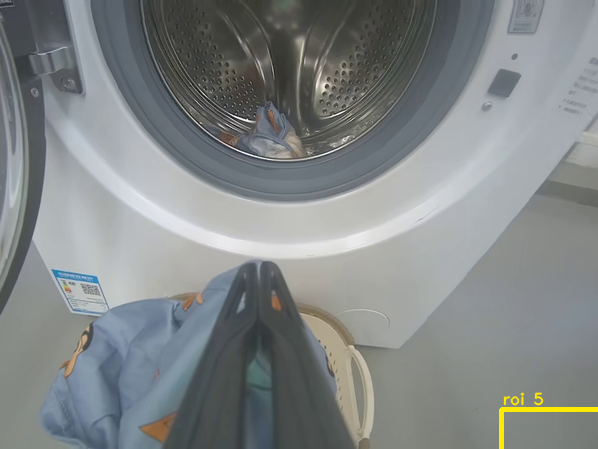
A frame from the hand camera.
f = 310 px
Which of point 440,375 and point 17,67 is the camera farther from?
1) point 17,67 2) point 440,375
2) point 440,375
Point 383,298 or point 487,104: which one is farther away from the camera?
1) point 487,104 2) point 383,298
2) point 383,298
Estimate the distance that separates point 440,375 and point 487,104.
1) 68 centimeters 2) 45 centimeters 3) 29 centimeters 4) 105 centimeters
2) 45 centimeters
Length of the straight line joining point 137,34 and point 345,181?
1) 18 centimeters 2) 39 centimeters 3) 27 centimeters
3) 27 centimeters
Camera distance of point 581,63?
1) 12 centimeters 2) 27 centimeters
2) 27 centimeters
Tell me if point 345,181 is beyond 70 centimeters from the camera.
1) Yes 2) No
2) No
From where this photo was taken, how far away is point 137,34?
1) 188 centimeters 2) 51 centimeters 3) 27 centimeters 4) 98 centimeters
3) 27 centimeters
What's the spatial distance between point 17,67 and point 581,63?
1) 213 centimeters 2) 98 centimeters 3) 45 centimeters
3) 45 centimeters
